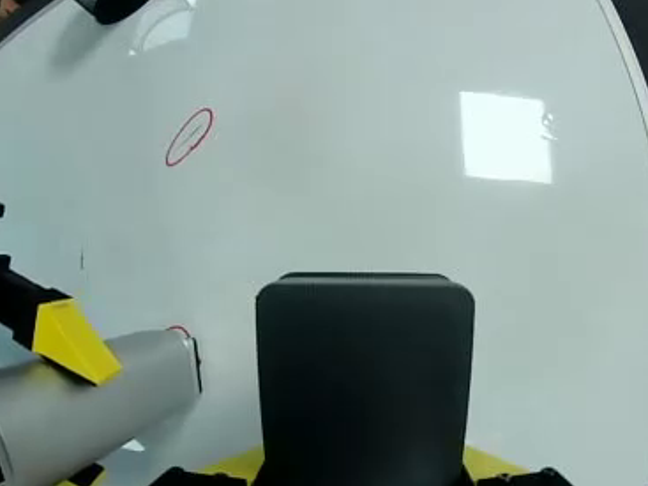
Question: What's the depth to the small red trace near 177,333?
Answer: ~22.0cm

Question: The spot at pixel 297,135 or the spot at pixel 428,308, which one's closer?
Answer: The spot at pixel 428,308

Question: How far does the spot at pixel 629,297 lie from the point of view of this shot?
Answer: ~18.7cm

